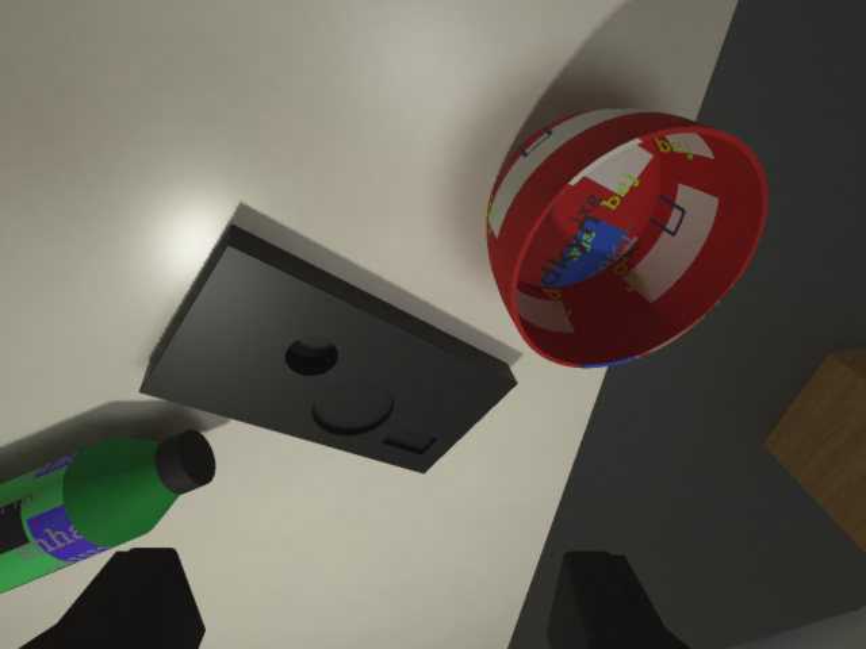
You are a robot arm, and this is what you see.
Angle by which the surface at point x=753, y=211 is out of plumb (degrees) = 1
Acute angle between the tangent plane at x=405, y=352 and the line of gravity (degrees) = 90
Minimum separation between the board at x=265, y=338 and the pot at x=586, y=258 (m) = 0.04
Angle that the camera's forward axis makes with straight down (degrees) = 40
